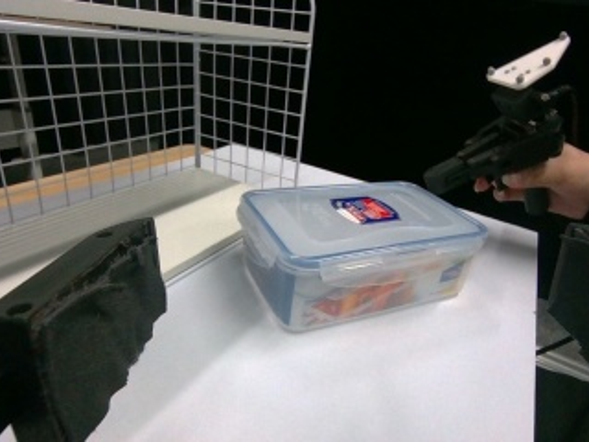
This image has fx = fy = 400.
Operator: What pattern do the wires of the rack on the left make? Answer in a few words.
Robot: A grid of squares
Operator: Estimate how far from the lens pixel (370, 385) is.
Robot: approx. 25.6 centimetres
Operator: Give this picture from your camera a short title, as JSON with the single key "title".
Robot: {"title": "Clear Lidded Container Beside a Wire Rack"}
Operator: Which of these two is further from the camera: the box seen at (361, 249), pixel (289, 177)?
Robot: pixel (289, 177)
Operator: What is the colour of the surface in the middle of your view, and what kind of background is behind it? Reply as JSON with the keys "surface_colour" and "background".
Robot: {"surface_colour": "white", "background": "dark, mostly black"}
